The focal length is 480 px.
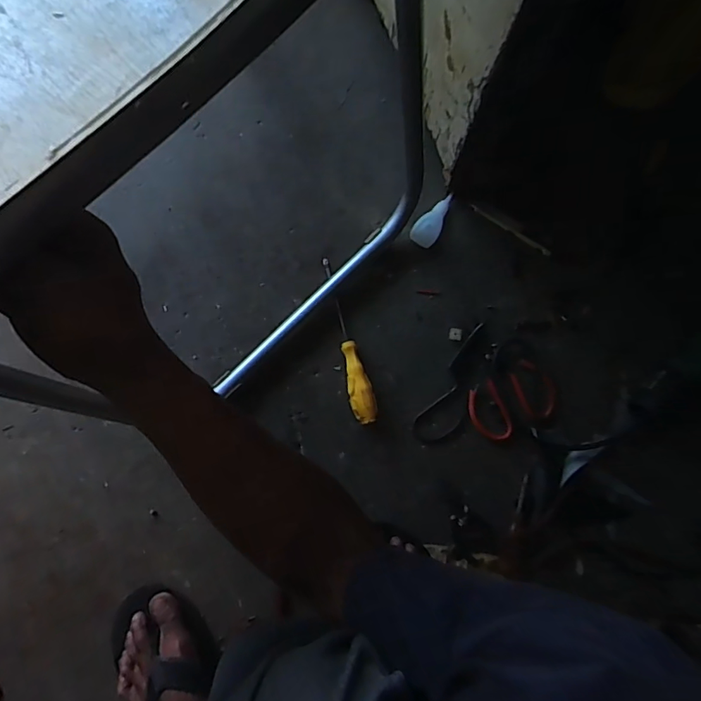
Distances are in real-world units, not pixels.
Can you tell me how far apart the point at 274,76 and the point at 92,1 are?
1.598 ft

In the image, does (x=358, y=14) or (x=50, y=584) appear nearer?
(x=50, y=584)

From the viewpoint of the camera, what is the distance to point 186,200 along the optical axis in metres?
0.641

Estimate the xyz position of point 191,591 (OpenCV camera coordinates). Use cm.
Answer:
(-20.0, 30.3, 60.3)

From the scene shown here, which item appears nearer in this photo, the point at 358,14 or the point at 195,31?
the point at 195,31

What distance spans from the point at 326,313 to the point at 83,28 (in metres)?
0.427

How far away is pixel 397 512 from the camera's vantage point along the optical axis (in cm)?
61.7

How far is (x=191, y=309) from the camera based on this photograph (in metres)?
0.628

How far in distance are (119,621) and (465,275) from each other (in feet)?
2.023

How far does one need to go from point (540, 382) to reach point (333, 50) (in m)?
0.533

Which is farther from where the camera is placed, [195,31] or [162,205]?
[162,205]

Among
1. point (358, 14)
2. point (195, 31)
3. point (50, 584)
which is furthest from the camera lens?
point (358, 14)

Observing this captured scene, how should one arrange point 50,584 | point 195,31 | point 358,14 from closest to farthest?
point 195,31, point 50,584, point 358,14

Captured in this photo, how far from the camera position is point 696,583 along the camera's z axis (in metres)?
0.645

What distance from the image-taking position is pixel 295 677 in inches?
9.96

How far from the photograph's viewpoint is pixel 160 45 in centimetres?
21.7

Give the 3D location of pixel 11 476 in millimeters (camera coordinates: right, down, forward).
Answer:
(-424, 158, 599)

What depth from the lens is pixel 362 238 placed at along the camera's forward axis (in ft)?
2.104

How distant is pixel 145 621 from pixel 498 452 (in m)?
0.483

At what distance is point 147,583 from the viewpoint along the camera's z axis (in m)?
0.592

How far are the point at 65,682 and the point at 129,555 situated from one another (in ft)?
0.530

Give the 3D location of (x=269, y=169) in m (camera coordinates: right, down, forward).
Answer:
(-0.110, -0.247, 0.652)

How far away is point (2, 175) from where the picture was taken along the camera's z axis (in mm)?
210
